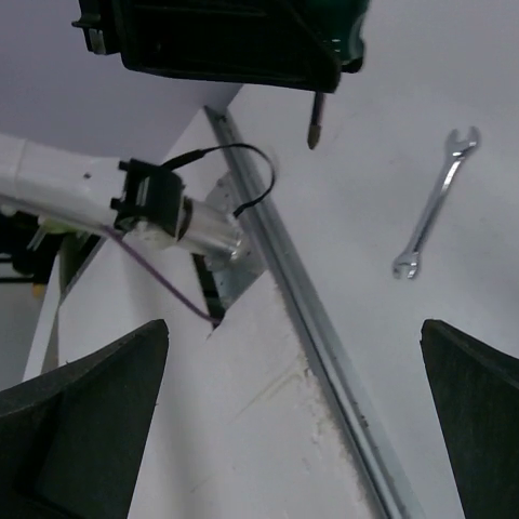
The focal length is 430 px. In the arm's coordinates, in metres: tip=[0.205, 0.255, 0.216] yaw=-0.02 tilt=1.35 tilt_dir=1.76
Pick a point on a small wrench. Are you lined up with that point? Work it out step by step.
Small wrench: pixel (457, 148)
Where the gripper would land if lowered vertically: (508, 389)
Offset right in the picture ≈ 0.002 m
Offset up in the picture ≈ 0.210 m
Picture right, in the arm's axes = (cos(yaw), sin(yaw)) = (cos(-0.02), sin(-0.02)) = (1.000, -0.020)
Picture up, in the arm's axes = (-sin(yaw), cos(yaw)) = (0.020, 1.000)
Move = offset right × picture right + offset up × picture up = 0.002 × (1.000, -0.020) + 0.210 × (0.020, 1.000) = (0.006, 0.210) m
Target = tip + move = (0.205, 0.255) + (0.006, 0.210) = (0.211, 0.465) m
Distance to move = √(0.006² + 0.210²) = 0.210 m
Lined up (within 0.02 m)? 0.210 ≥ 0.02, so no
